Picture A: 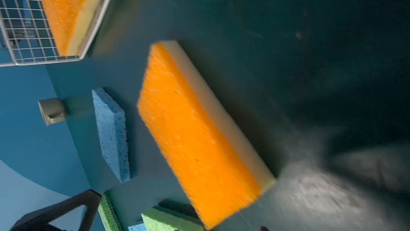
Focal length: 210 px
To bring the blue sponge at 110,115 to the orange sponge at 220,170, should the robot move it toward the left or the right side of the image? Right
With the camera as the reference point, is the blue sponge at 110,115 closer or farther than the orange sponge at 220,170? Farther
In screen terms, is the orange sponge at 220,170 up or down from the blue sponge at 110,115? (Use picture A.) Down
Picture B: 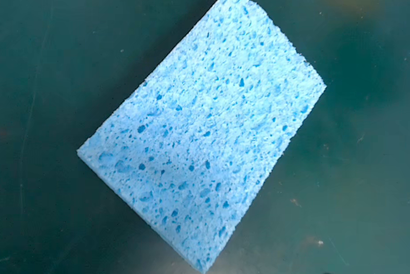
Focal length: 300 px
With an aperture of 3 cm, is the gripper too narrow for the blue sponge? Yep
